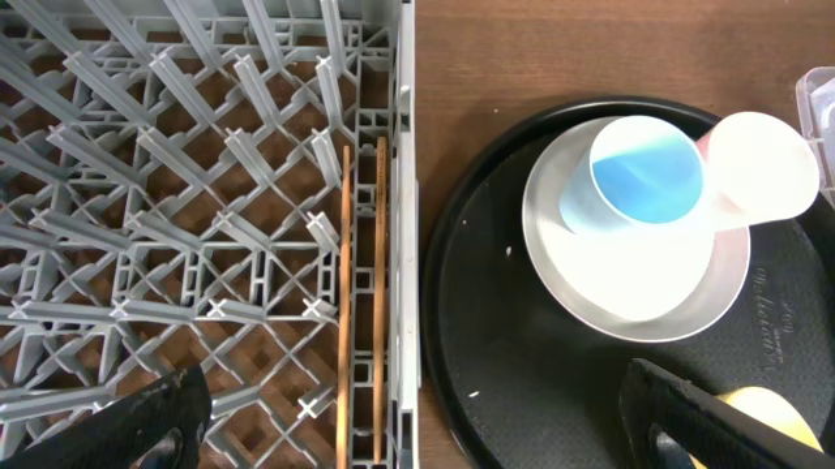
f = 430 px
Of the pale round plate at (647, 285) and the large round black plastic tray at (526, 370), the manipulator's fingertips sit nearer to the large round black plastic tray.
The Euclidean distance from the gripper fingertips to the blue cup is 276 mm.
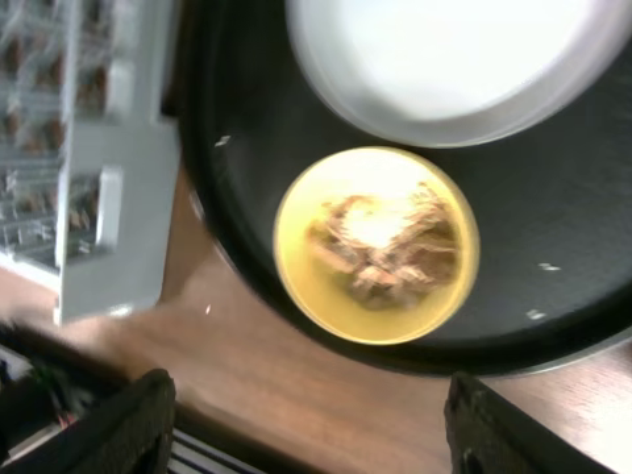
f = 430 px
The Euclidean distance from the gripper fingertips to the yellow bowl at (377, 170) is 196 mm.
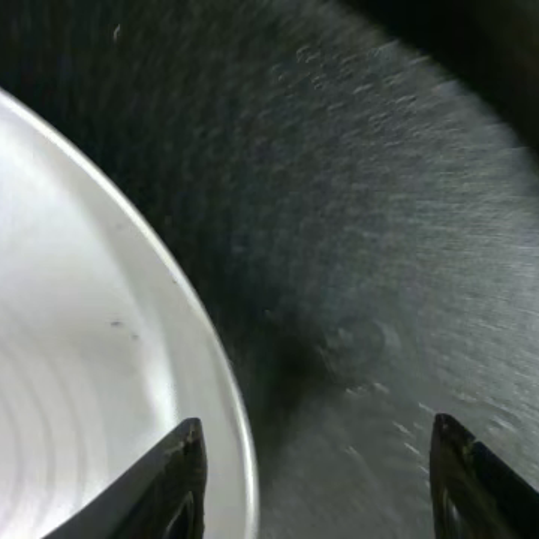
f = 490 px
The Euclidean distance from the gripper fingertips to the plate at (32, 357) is 68 mm.
